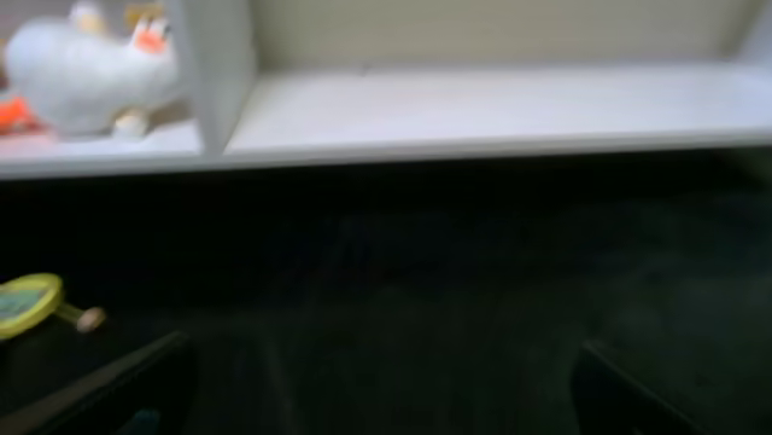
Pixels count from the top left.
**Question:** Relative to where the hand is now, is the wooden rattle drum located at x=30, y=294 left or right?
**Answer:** From the hand's current position, the wooden rattle drum located at x=30, y=294 is to the left.

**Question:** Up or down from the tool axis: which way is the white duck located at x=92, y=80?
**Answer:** To aim directly at the white duck located at x=92, y=80, the end effector must shift, in its own frame, up.

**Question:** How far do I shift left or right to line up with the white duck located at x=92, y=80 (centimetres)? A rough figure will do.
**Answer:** To be in line with the white duck located at x=92, y=80, the fingertips should slide 20 cm left.

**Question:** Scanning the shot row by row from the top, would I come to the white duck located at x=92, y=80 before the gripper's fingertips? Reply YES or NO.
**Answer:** YES.

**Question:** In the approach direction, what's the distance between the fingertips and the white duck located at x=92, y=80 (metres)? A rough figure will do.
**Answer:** The fingertips would draw even with the white duck located at x=92, y=80 after a forward move of 0.20 m.

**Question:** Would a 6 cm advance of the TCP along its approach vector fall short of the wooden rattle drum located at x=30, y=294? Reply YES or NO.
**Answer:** YES

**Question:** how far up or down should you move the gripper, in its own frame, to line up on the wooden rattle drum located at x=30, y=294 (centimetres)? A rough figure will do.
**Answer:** The up/down move of the end effector in its own frame that lines it up with the wooden rattle drum located at x=30, y=294 is 11 cm down.

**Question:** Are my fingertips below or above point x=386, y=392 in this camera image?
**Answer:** In the camera image, the fingertips are above point x=386, y=392.

